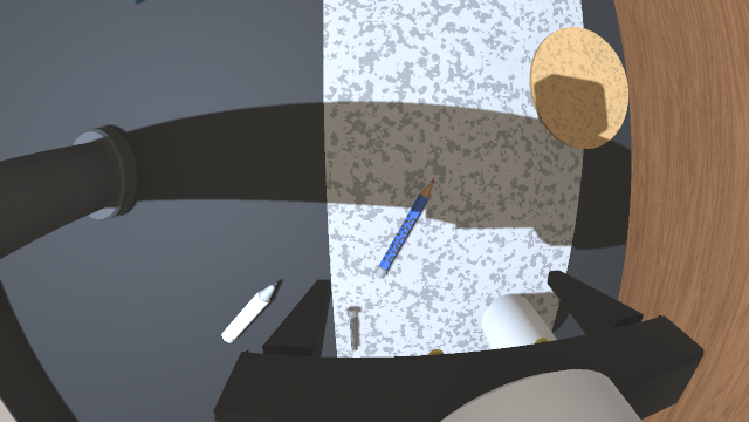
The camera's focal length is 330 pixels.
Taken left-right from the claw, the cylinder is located 7.8 centimetres right.
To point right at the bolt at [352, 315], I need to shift 5.0 centimetres left and 8.9 centimetres down.
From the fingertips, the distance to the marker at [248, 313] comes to 20.0 centimetres.
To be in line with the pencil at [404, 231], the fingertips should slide 0.9 centimetres left.
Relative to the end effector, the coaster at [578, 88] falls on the right.
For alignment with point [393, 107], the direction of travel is left.
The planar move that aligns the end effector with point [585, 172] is 15.2 centimetres right and 3.6 centimetres up.
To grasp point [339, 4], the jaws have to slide left.
